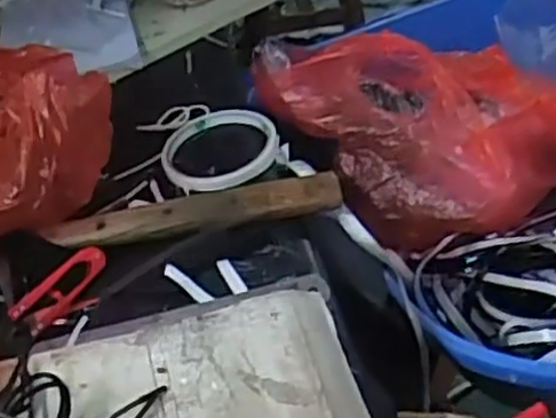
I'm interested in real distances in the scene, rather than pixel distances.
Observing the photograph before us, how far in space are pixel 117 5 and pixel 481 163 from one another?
0.35 meters

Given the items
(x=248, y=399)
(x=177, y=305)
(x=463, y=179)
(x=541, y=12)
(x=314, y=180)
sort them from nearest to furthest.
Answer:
(x=248, y=399) < (x=177, y=305) < (x=314, y=180) < (x=463, y=179) < (x=541, y=12)

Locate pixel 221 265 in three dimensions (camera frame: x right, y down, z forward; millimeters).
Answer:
(-35, 35, 480)

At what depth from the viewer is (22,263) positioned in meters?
0.48

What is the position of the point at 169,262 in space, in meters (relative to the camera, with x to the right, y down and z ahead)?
(-0.067, 0.033, 0.474)

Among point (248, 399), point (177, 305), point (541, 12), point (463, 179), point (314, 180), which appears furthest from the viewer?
point (541, 12)

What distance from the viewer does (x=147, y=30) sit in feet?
2.34

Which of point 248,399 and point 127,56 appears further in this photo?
point 127,56

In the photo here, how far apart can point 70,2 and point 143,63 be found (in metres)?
0.09

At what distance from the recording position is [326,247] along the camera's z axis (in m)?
0.50

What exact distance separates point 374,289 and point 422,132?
218 millimetres

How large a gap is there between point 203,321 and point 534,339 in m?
0.29

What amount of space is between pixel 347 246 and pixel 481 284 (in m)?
0.18

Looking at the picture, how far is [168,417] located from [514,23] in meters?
0.73

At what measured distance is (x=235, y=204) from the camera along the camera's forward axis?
0.50 meters

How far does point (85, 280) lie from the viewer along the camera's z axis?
0.47 metres

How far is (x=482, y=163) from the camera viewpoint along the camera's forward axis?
66.2 cm

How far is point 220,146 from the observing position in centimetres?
59.3

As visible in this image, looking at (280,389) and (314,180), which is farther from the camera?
(314,180)

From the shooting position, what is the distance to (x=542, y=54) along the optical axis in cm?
95.8

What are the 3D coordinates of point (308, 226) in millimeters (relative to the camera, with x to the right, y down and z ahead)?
(19, 11, 507)

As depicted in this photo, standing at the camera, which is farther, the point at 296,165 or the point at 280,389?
the point at 296,165

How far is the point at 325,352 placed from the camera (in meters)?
0.40
